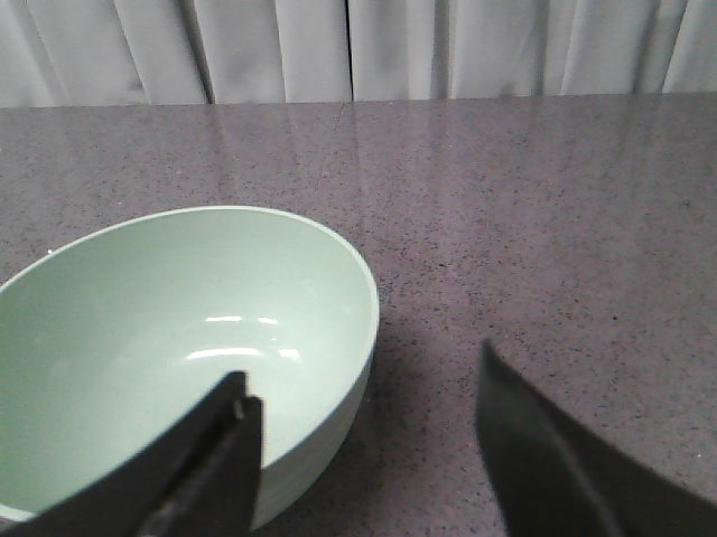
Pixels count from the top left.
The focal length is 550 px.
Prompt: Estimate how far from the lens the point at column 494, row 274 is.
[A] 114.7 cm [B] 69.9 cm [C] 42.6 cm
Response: [C] 42.6 cm

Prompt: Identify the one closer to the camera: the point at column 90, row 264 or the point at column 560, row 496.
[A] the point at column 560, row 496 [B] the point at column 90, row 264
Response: [A] the point at column 560, row 496

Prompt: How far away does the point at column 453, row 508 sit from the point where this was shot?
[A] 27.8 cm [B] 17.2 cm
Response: [A] 27.8 cm

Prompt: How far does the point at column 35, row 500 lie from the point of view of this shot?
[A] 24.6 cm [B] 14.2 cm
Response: [A] 24.6 cm

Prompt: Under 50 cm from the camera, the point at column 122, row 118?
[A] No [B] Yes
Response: [A] No

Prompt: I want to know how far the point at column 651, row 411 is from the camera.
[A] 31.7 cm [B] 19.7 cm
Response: [A] 31.7 cm

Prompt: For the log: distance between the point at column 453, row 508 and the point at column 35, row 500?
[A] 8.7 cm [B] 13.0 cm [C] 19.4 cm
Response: [C] 19.4 cm

